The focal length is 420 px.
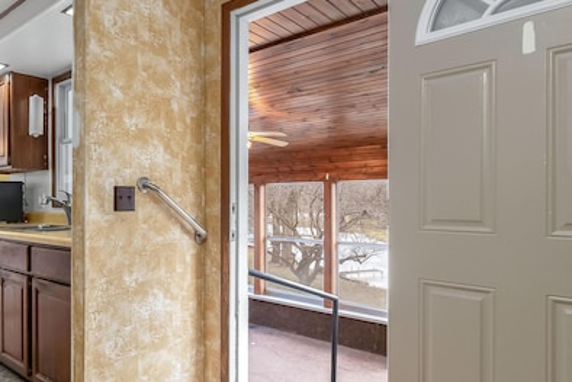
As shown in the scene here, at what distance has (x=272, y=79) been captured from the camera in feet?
11.4

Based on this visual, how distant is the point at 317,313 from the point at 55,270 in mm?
4493

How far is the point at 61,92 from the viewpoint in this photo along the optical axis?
355cm

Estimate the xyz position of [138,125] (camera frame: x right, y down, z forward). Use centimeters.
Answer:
(-69, -30, 192)

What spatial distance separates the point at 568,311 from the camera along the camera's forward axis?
1.32m

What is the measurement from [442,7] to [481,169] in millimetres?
576

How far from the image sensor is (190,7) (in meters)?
2.22

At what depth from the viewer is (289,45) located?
113 inches

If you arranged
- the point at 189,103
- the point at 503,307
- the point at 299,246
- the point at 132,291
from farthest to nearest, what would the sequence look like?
1. the point at 299,246
2. the point at 189,103
3. the point at 132,291
4. the point at 503,307

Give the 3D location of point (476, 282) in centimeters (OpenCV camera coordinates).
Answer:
(61, 30, 145)

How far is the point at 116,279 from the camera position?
5.91 ft

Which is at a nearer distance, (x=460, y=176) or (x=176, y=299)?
(x=460, y=176)

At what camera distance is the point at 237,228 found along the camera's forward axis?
7.21 feet

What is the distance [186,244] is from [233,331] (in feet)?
1.70

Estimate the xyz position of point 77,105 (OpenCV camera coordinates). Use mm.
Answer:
(-879, -359, 1712)

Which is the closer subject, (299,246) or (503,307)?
(503,307)

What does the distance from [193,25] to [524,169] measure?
168 centimetres

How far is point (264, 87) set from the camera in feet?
12.2

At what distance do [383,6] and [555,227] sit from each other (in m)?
1.57

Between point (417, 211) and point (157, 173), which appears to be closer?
point (417, 211)

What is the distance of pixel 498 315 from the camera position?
1.41 meters

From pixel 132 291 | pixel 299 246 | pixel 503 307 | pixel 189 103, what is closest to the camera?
pixel 503 307

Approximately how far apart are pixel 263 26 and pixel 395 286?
5.92 ft
